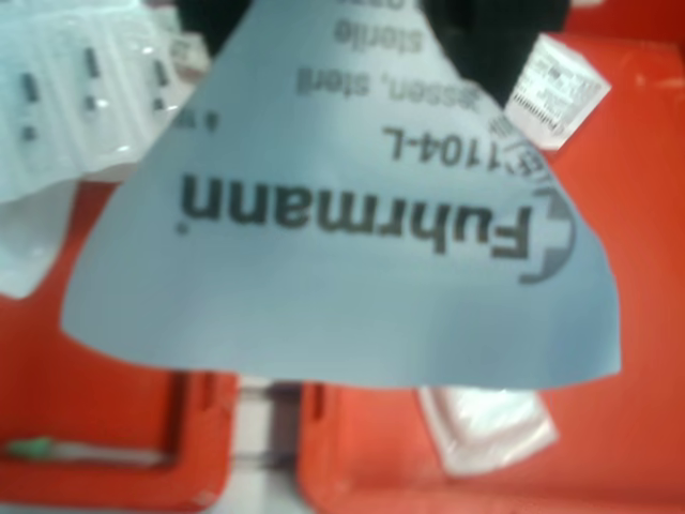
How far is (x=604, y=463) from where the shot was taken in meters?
0.390

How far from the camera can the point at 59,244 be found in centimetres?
42.6

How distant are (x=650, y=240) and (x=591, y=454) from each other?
0.503ft

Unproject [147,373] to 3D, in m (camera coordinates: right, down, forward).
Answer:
(-0.118, 0.074, 0.397)

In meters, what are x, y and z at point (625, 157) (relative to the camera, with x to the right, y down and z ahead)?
(0.204, -0.067, 0.475)

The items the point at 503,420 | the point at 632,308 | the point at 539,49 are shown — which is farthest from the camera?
the point at 539,49

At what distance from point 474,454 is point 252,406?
135 millimetres

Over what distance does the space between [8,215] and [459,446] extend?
31.0 centimetres

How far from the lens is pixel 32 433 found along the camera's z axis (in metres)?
0.380

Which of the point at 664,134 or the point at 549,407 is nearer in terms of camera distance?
the point at 549,407

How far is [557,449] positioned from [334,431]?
6.00 inches

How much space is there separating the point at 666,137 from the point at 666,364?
17.4 cm

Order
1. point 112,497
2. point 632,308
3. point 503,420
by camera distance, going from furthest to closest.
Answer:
point 632,308 → point 503,420 → point 112,497

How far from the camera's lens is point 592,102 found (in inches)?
18.32

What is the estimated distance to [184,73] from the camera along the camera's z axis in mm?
472

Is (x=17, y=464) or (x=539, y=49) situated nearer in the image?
(x=17, y=464)

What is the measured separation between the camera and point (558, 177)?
46.5 centimetres

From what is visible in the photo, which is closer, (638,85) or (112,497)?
(112,497)

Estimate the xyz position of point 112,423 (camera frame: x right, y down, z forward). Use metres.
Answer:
(-0.135, 0.101, 0.385)

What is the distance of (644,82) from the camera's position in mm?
504

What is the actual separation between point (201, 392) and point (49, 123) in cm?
19.2

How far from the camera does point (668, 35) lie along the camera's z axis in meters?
0.515

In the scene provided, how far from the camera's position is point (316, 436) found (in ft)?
1.042
